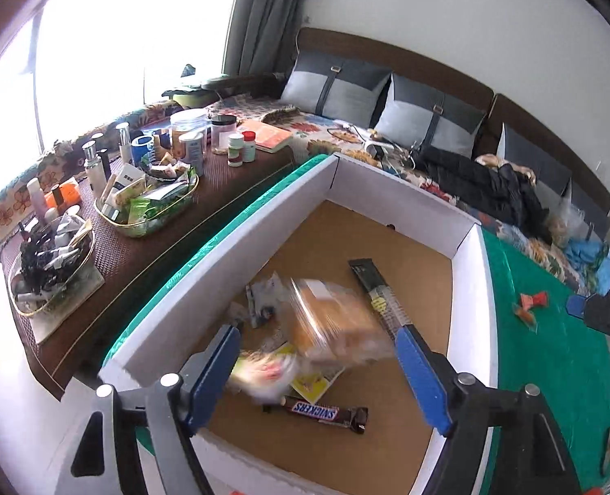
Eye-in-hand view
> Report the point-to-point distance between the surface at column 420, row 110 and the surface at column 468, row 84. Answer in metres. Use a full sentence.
A straight line from the surface at column 420, row 110 to the surface at column 468, row 84 would be 0.416m long.
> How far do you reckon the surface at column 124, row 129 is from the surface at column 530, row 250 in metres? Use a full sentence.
Between the surface at column 124, row 129 and the surface at column 530, row 250, the distance is 1.465m.
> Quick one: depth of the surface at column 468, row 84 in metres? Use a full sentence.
The estimated depth of the surface at column 468, row 84 from the camera is 0.979m.
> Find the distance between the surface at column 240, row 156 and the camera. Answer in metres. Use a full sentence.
Relative to the camera, the surface at column 240, row 156 sits at a depth of 0.651m.
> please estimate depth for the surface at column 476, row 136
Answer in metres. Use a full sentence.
The estimated depth of the surface at column 476, row 136 from the camera is 1.072m.
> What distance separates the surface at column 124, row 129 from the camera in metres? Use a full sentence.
Seen from the camera, the surface at column 124, row 129 lies at a depth of 0.438m.
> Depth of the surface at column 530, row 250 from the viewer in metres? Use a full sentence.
The distance between the lens and the surface at column 530, row 250 is 0.751m.
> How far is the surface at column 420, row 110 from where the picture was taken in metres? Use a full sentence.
The camera sees the surface at column 420, row 110 at a depth of 1.067m.
